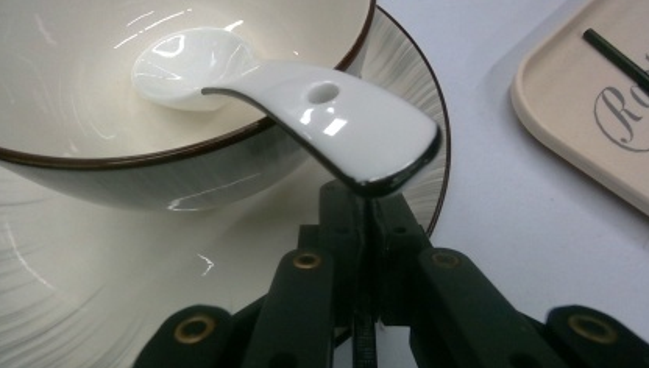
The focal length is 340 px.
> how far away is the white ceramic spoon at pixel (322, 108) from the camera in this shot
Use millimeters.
57 millimeters.
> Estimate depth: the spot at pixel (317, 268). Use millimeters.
67 millimeters.
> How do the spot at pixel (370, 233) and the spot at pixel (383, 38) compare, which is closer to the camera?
The spot at pixel (370, 233).
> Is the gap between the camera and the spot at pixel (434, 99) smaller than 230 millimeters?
Yes.
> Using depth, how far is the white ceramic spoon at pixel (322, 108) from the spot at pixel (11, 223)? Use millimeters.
131 millimeters.
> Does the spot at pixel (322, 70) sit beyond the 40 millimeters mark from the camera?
Yes.
